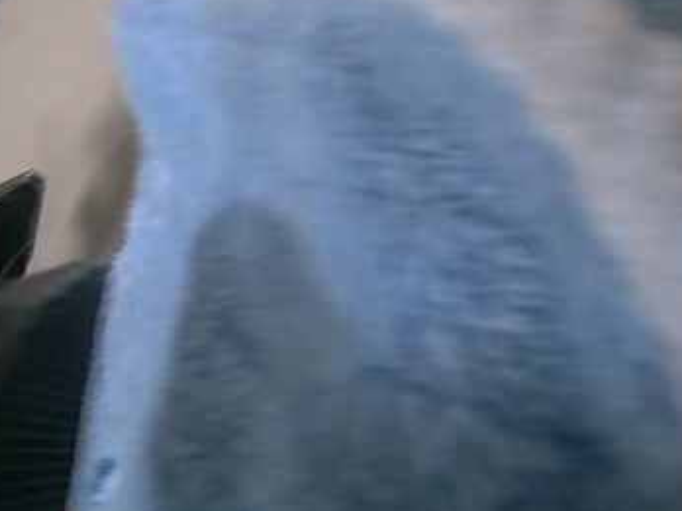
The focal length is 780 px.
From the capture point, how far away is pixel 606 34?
81 millimetres

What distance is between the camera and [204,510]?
0.080m

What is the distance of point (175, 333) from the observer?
0.296ft

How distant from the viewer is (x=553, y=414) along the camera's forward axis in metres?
0.079

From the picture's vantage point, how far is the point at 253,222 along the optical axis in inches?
3.49

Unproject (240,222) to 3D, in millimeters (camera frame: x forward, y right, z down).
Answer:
(90, -12, -4)

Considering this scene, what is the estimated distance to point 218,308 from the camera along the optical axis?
8.8cm

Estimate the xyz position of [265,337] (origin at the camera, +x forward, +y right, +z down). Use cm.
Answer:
(8.3, -0.8, 0.9)

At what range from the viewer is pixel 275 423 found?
8.0 cm

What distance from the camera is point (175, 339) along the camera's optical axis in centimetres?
9.0

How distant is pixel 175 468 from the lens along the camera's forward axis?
3.29 inches
